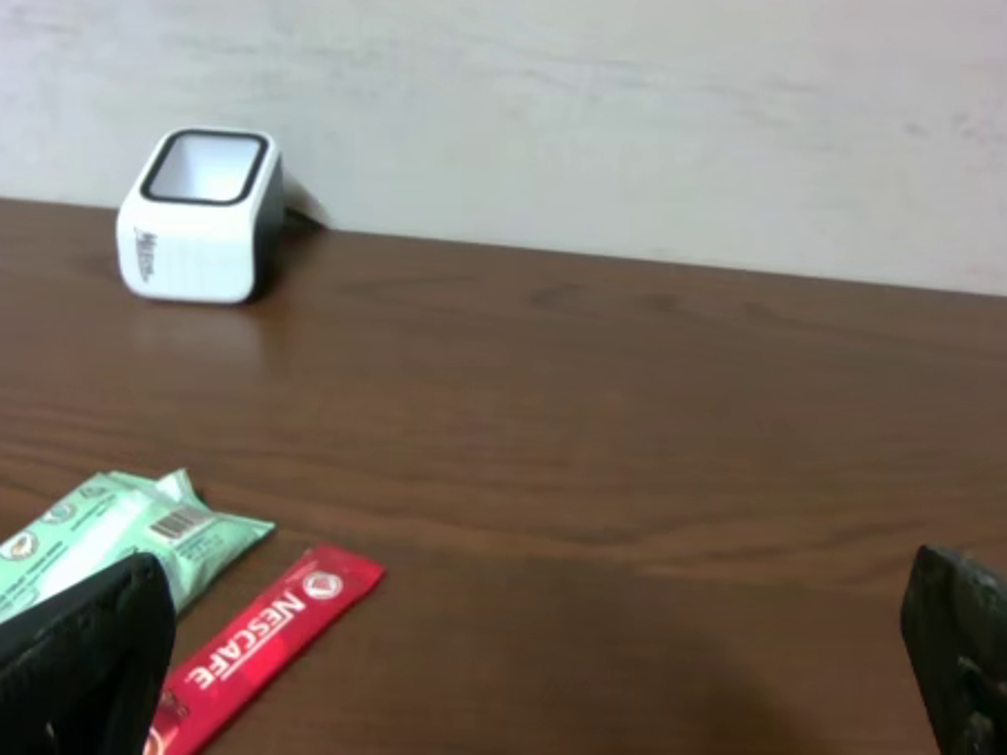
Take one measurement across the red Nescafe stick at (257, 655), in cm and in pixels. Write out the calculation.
True size ≈ 2.4 cm
Endpoints: (230, 626), (274, 673)
Apparent size = √((274 - 230)² + (673 - 626)²) = 64 px
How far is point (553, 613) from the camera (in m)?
0.30
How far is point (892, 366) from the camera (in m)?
0.50
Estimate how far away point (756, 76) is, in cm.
52.2
